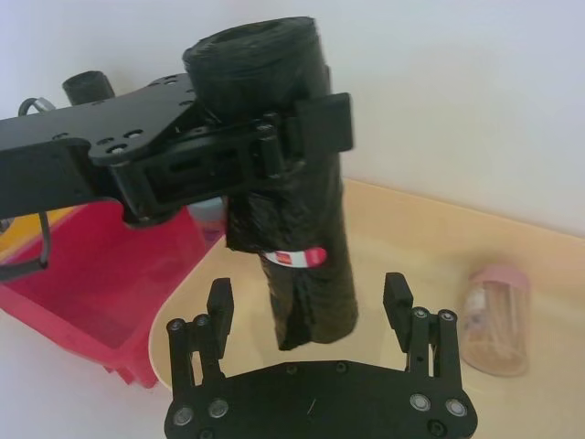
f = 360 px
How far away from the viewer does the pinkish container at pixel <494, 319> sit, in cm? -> 29.0
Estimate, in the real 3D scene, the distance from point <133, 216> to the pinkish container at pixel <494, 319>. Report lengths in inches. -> 11.6
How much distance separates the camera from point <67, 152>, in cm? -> 10.2
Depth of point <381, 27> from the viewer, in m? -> 0.269
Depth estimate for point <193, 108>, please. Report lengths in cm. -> 11.0
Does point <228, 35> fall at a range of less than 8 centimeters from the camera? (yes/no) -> no
